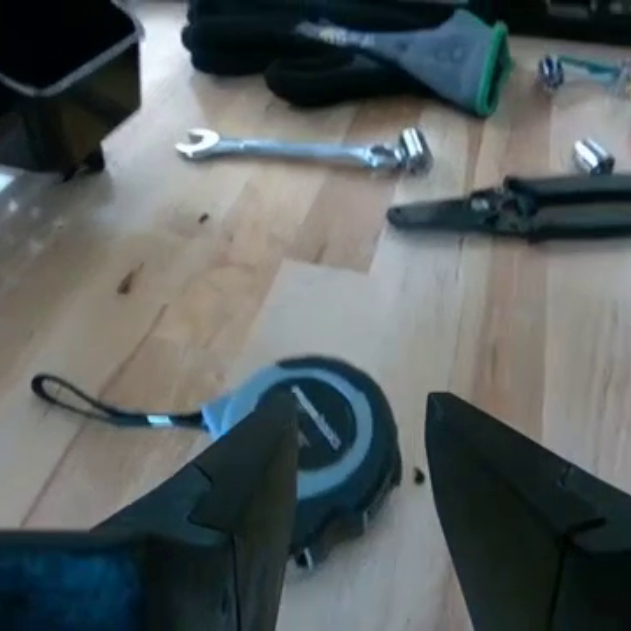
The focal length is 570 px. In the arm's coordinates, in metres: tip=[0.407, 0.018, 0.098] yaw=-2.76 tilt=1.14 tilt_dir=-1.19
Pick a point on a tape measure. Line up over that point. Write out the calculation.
Tape measure: pixel (351, 463)
Going straight down, the gripper lands at: (353, 605)
Offset right in the image ~ -0.001 m
Offset up in the image ~ 0.030 m
Image right, in the arm's axes = (cos(yaw), sin(yaw)) = (cos(-2.76), sin(-2.76)) = (-0.928, -0.372)
Image up, in the arm's axes = (-sin(yaw), cos(yaw)) = (0.372, -0.928)
Move = offset right * image right + offset up * image up = -0.001 * (-0.928, -0.372) + 0.030 * (0.372, -0.928) = (0.012, -0.027) m
Target = tip + move = (0.407, 0.018) + (0.012, -0.027) = (0.419, -0.009) m
Distance to move = sqrt(0.012**2 + (-0.027)**2) = 0.030 m
Lined up before the move (within 0.02 m)? 0.030 >= 0.02, so no
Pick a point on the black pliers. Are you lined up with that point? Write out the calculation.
Black pliers: pixel (572, 207)
Going straight down, the gripper lands at: (353, 605)
Offset right in the image ~ 0.130 m
Offset up in the image ~ 0.200 m
Image right, in the arm's axes = (cos(yaw), sin(yaw)) = (cos(-2.76), sin(-2.76)) = (-0.928, -0.372)
Image up, in the arm's axes = (-sin(yaw), cos(yaw)) = (0.372, -0.928)
Move = offset right * image right + offset up * image up = 0.130 * (-0.928, -0.372) + 0.200 * (0.372, -0.928) = (-0.046, -0.234) m
Target = tip + move = (0.407, 0.018) + (-0.046, -0.234) = (0.361, -0.216) m
Distance to move = sqrt((-0.046)**2 + (-0.234)**2) = 0.238 m
Lined up (within 0.02 m)? 0.238 >= 0.02, so no
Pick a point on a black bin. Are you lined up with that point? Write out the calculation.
Black bin: pixel (0, 77)
Going straight down, the gripper lands at: (353, 605)
Offset right in the image ~ -0.139 m
Offset up in the image ~ 0.169 m
Image right, in the arm's axes = (cos(yaw), sin(yaw)) = (cos(-2.76), sin(-2.76)) = (-0.928, -0.372)
Image up, in the arm's axes = (-sin(yaw), cos(yaw)) = (0.372, -0.928)
Move = offset right * image right + offset up * image up = -0.139 * (-0.928, -0.372) + 0.169 * (0.372, -0.928) = (0.192, -0.105) m
Target = tip + move = (0.407, 0.018) + (0.192, -0.105) = (0.599, -0.087) m
Distance to move = sqrt(0.192**2 + (-0.105)**2) = 0.219 m
Lined up (within 0.02 m)? 0.219 >= 0.02, so no
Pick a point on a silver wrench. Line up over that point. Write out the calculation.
Silver wrench: pixel (397, 156)
Going straight down, the gripper lands at: (353, 605)
Offset right in the image ~ 0.038 m
Offset up in the image ~ 0.253 m
Image right, in the arm's axes = (cos(yaw), sin(yaw)) = (cos(-2.76), sin(-2.76)) = (-0.928, -0.372)
Image up, in the arm's axes = (-sin(yaw), cos(yaw)) = (0.372, -0.928)
Move = offset right * image right + offset up * image up = 0.038 * (-0.928, -0.372) + 0.253 * (0.372, -0.928) = (0.059, -0.249) m
Target = tip + move = (0.407, 0.018) + (0.059, -0.249) = (0.466, -0.231) m
Distance to move = sqrt(0.059**2 + (-0.249)**2) = 0.256 m
Lined up before the move (within 0.02 m)? 0.256 >= 0.02, so no
